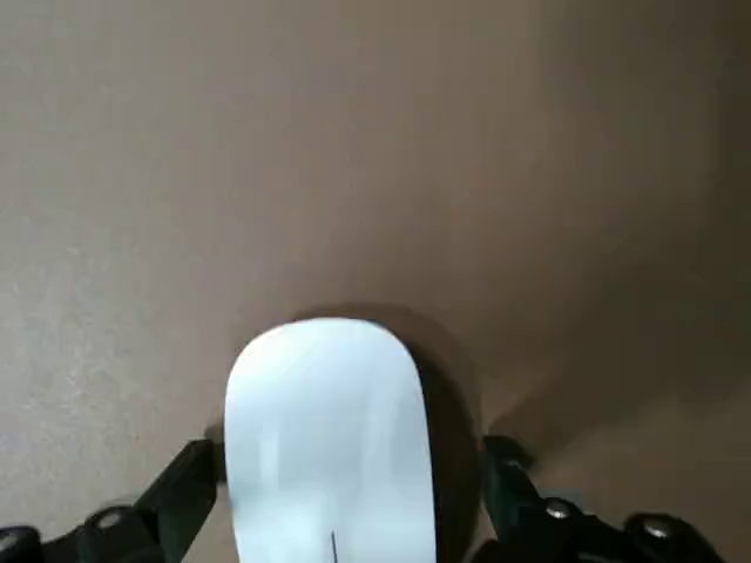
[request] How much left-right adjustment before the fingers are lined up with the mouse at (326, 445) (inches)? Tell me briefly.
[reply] About 0.2 in left.
